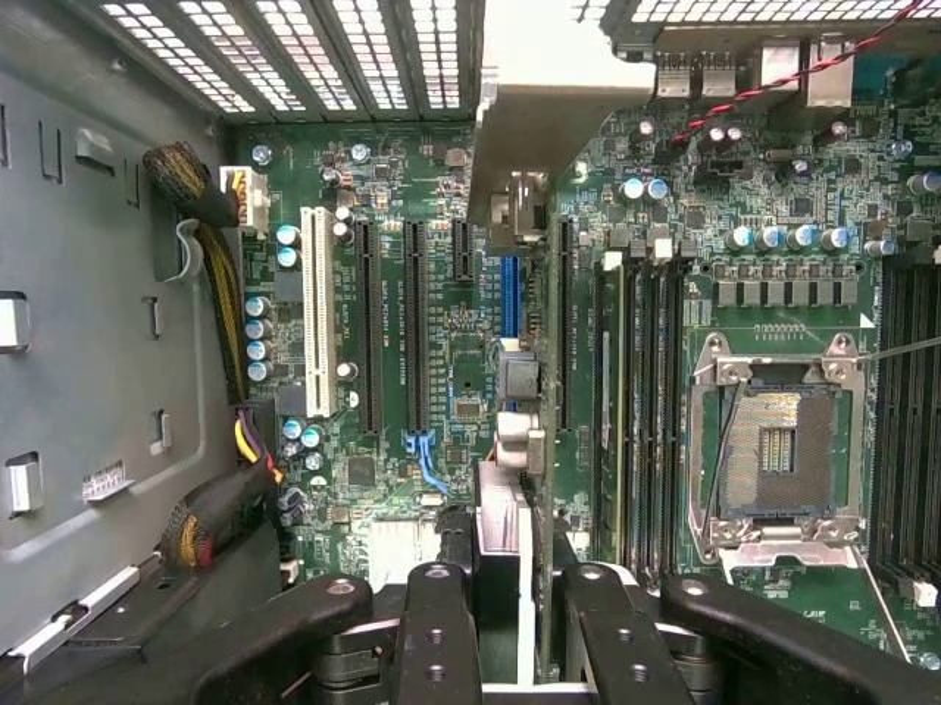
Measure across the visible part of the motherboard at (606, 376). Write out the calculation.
True size ≈ 27.0 cm
Endpoints: (250, 376), (878, 376)
Size in pixels = 878 - 250 = 628 px
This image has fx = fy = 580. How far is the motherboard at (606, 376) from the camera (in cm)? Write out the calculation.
Distance from the camera = focal length · true size / size in pixels = 580 · 27.0 / 628 = 24.9 cm
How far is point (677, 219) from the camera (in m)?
0.245
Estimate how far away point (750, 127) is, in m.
0.240
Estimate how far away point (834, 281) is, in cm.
24.1
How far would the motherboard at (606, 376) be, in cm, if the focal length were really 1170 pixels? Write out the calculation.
Distance from the camera = focal length · true size / size in pixels = 1170 · 27.0 / 628 = 50.3 cm
